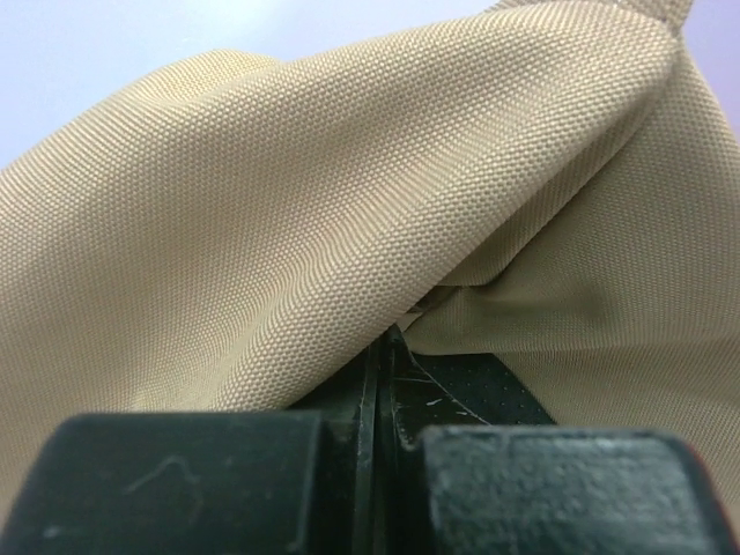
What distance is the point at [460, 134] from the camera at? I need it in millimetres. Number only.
82
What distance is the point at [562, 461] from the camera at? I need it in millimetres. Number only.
32
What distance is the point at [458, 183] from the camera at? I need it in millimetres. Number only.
78
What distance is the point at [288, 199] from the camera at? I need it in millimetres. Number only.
95
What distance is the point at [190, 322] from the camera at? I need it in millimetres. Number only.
109
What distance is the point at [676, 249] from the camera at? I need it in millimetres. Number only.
97
